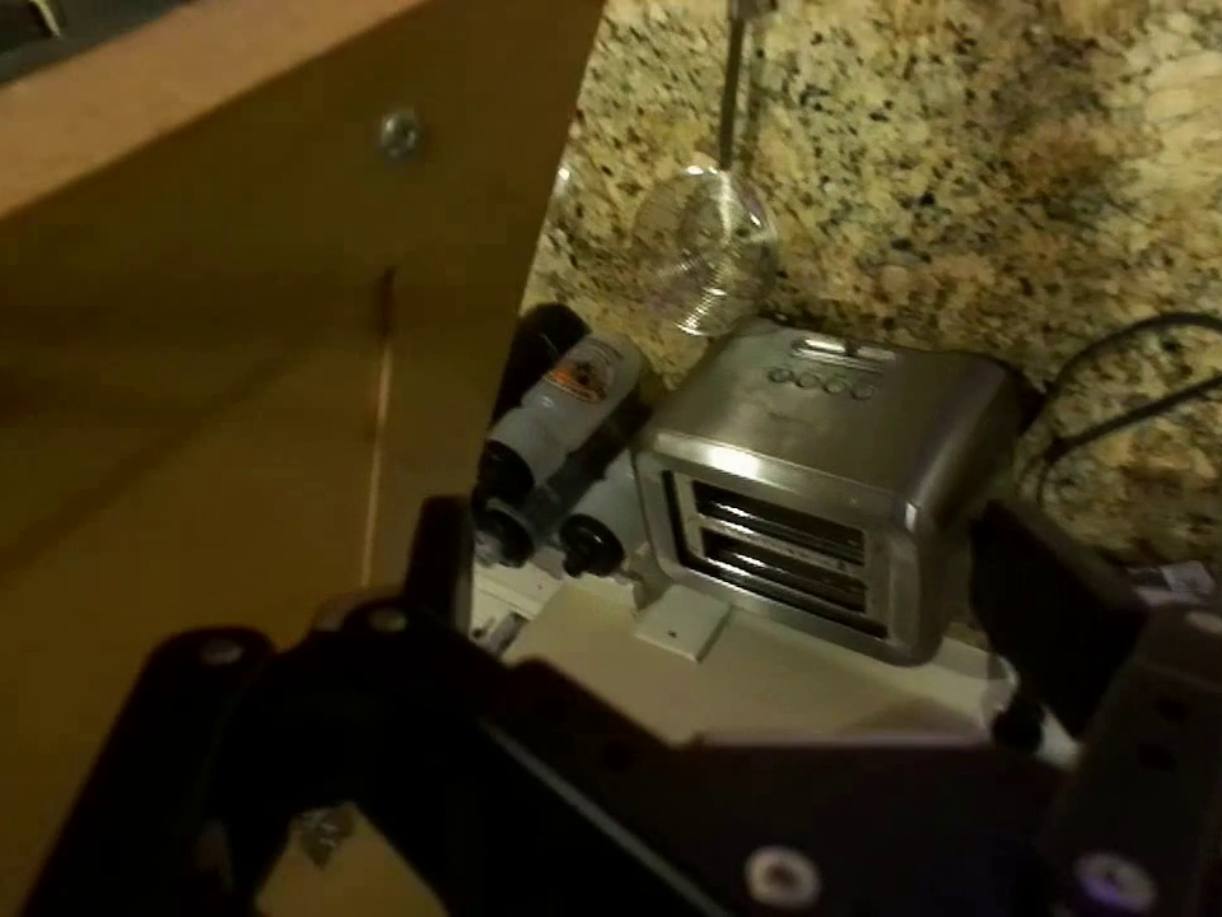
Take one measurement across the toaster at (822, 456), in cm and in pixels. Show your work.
Physical size: about 24.4 cm
Edges: (770, 617), (859, 343)
Size in the image = sqrt((859 - 770)^2 + (617 - 343)^2) = 288 px
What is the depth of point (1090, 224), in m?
0.65
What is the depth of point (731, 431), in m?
0.75
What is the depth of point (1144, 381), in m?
0.69
